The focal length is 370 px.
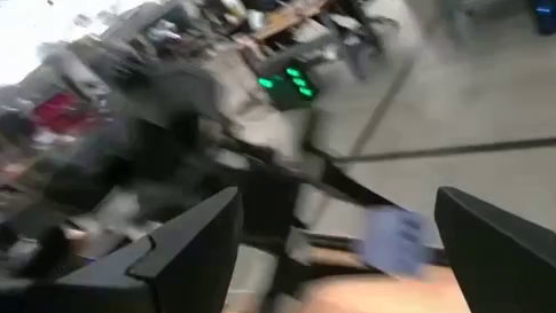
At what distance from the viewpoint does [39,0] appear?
14.981 ft

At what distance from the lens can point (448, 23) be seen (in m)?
3.327

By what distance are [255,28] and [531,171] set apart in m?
3.012

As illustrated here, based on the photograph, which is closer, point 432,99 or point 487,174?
point 487,174

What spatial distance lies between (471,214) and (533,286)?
2.2 cm

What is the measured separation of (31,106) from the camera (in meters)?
4.817

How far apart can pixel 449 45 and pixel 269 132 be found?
1.891 m

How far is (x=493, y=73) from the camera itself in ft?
7.635

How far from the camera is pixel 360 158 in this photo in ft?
8.150

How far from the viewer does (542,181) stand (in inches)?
59.04

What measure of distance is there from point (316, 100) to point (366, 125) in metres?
1.081

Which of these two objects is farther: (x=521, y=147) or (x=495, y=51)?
(x=495, y=51)

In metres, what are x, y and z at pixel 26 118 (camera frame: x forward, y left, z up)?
(4.825, 3.082, 0.473)

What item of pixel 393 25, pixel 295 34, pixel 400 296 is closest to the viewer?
pixel 400 296

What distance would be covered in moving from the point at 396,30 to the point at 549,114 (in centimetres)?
252.1

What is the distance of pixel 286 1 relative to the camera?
148.90 inches

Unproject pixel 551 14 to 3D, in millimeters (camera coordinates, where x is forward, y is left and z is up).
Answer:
(2231, -1787, 925)

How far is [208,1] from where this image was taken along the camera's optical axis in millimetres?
4363

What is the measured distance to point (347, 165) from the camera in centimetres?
250.3

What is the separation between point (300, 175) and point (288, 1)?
3.803 metres

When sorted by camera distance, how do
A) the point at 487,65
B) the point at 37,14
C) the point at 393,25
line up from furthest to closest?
the point at 37,14 → the point at 393,25 → the point at 487,65

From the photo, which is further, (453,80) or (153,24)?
(153,24)

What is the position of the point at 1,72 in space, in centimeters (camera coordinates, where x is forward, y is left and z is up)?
(462.5, 325.2, 99.5)
